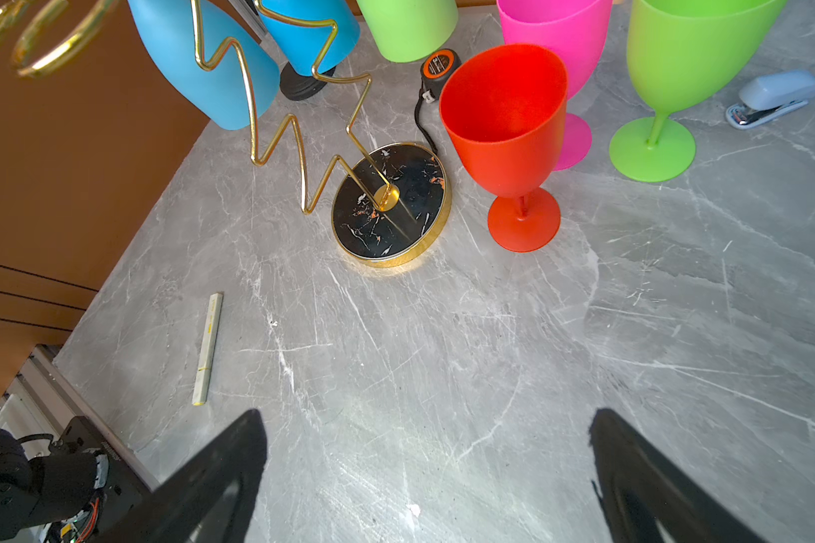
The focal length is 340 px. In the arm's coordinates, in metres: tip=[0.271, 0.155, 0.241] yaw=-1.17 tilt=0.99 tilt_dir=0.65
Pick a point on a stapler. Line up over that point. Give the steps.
Stapler: pixel (771, 97)
Where the gripper would land: (521, 426)
Gap right in the image: about 0.242 m
Gap up in the image: about 0.237 m
Image right, in the arm's axes = (cos(yaw), sin(yaw)) = (cos(-1.17), sin(-1.17)) = (0.390, -0.921)
Image up, in the arm's axes = (-sin(yaw), cos(yaw)) = (0.921, 0.390)
Move = gap right * image right + gap up * image up = 0.242 * (0.390, -0.921) + 0.237 * (0.921, 0.390) = (0.313, -0.130) m
Target = tip + move = (0.271, 0.155) + (0.313, -0.130) = (0.584, 0.025) m
Distance to move = sqrt(0.313^2 + (-0.130)^2) = 0.339 m
Lined up before the move (within 0.02 m)? 0.339 >= 0.02, so no
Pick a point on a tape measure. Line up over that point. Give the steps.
Tape measure: pixel (440, 66)
Where the gripper would land: (521, 426)
Gap right in the image: about -0.056 m
Gap up in the image: about 0.395 m
Image right, in the arm's axes = (cos(yaw), sin(yaw)) = (cos(-1.17), sin(-1.17)) = (0.390, -0.921)
Image up, in the arm's axes = (-sin(yaw), cos(yaw)) = (0.921, 0.390)
Move = gap right * image right + gap up * image up = -0.056 * (0.390, -0.921) + 0.395 * (0.921, 0.390) = (0.342, 0.206) m
Target = tip + move = (0.271, 0.155) + (0.342, 0.206) = (0.613, 0.361) m
Distance to move = sqrt(0.342^2 + 0.206^2) = 0.399 m
Lined up before the move (within 0.02 m)? 0.399 >= 0.02, so no
